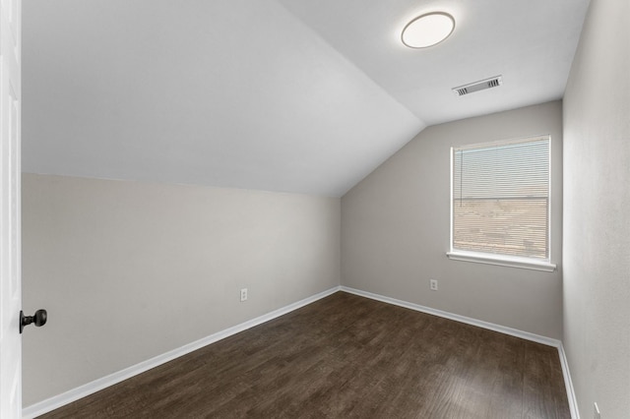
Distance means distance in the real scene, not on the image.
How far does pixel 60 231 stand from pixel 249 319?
1884 millimetres

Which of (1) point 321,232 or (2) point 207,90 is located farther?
(1) point 321,232

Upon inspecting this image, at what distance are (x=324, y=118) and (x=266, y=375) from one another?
7.24ft

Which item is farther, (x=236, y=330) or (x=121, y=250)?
(x=236, y=330)

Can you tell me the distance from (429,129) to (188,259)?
312 cm

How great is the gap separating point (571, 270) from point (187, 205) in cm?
319

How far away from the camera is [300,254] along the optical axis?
371cm

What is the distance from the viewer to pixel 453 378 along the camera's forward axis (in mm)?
2191

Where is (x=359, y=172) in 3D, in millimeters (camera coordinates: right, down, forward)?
(621, -512, 3840)

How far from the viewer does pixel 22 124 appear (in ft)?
4.92

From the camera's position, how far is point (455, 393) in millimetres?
2016

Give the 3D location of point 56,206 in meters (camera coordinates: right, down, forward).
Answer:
(-1.71, -0.02, 1.83)

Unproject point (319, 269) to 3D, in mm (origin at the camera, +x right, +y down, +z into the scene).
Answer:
(64, 862, 4008)

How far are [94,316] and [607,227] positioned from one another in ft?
9.95

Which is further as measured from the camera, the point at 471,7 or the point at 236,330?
the point at 236,330

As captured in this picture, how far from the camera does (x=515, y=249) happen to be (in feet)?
9.90

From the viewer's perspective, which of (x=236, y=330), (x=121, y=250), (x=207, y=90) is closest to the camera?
(x=207, y=90)

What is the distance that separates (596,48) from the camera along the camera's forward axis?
53.9 inches

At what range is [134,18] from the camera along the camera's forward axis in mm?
1268

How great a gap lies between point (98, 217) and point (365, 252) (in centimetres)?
316

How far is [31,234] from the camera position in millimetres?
1741

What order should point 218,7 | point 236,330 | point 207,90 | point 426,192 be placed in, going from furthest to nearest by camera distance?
point 426,192, point 236,330, point 207,90, point 218,7

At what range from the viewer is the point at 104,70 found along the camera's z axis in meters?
1.41
